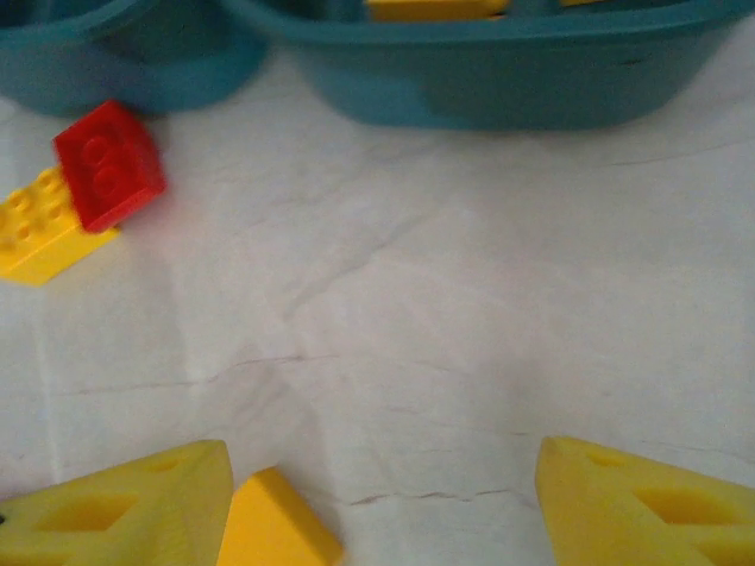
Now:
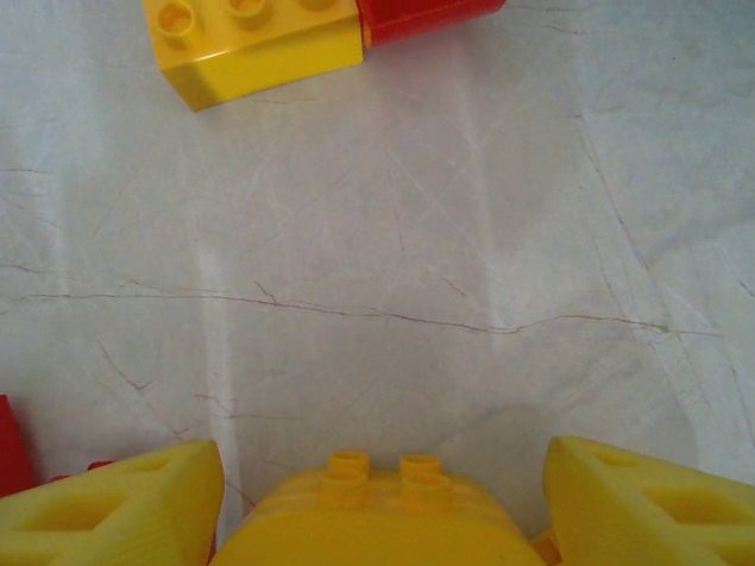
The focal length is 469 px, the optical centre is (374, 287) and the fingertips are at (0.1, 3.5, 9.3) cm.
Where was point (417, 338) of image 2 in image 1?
[160, 395]
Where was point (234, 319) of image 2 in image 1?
[65, 406]
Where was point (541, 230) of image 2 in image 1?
[221, 311]
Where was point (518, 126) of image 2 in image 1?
[204, 249]
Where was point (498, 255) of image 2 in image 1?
[199, 332]
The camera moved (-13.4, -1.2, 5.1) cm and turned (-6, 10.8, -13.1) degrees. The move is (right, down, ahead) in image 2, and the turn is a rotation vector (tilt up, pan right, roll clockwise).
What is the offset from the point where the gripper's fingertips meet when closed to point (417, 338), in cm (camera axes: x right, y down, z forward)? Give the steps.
Match in image 1: (160, 395)
Lens distortion: small
Without the rotation = (160, 395) rotated by (6, -10.8, 13.1) degrees = (30, 287)
Disparity in x = 30 - 417 = -387 px
Pixels from centre = 30 - 374 = -344 px
Depth = (focal length * move right - pixels from centre * move ahead) / disparity = (469 * (-13.4) - (-344) * 5.1) / (-387) = (-6284.6 - (-1754.4)) / (-387) = -4530.2 / (-387) = 11.7 cm
Right of the camera = (x - centre x) * depth / focal length = (417 - 374) * 11.7 / 469 = 1.1 cm
Down from the camera = (y - centre y) * depth / focal length = (338 - 287) * 11.7 / 469 = 1.3 cm
From the fingertips = (right, down, depth) - fingertips = (1.1, 1.3, 11.7) - (0.1, 3.5, 9.3) = (1.0, -2.2, 2.4) cm
Would the fingertips close on that exact spot? no
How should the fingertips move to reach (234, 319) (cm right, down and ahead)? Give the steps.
Match in image 1: (65, 406)
Lens distortion: small
Without the rotation = (65, 406) rotated by (6, -10.8, 13.1) degrees = (-93, 276)
Disparity in x = -93 - 234 = -327 px
Pixels from centre = -93 - 374 = -467 px
Depth = (focal length * move right - pixels from centre * move ahead) / disparity = (469 * (-13.4) - (-467) * 5.1) / (-327) = (-6284.6 - (-2381.7)) / (-327) = -3902.9 / (-327) = 11.9 cm
Right of the camera = (x - centre x) * depth / focal length = (234 - 374) * 11.9 / 469 = -3.6 cm
Down from the camera = (y - centre y) * depth / focal length = (319 - 287) * 11.9 / 469 = 0.8 cm
From the fingertips = (right, down, depth) - fingertips = (-3.6, 0.8, 11.9) - (0.1, 3.5, 9.3) = (-3.7, -2.7, 2.6) cm
Would the fingertips close on that exact spot? no
